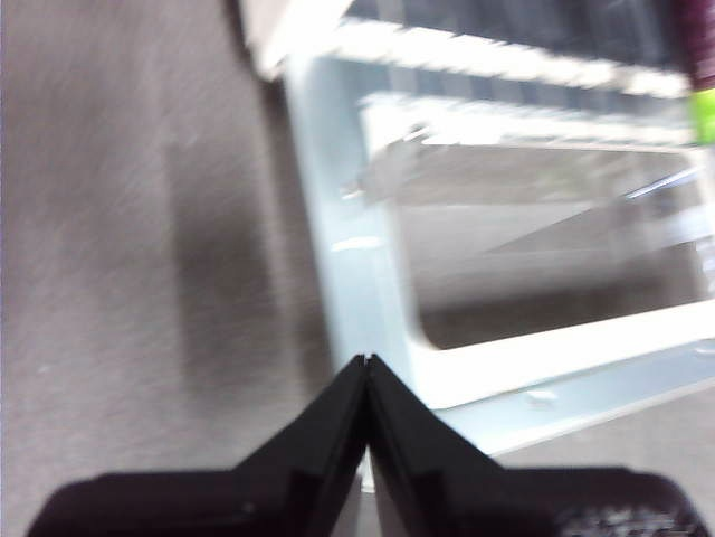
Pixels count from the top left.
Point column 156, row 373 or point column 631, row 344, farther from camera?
Point column 631, row 344

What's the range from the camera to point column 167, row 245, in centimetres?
20.4 centimeters

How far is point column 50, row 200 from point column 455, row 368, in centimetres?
16.5 centimeters

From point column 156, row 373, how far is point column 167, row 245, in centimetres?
5.0 centimeters

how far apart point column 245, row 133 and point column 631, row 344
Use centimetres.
20.6 centimeters

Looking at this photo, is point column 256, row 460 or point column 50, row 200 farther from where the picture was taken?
Point column 50, row 200

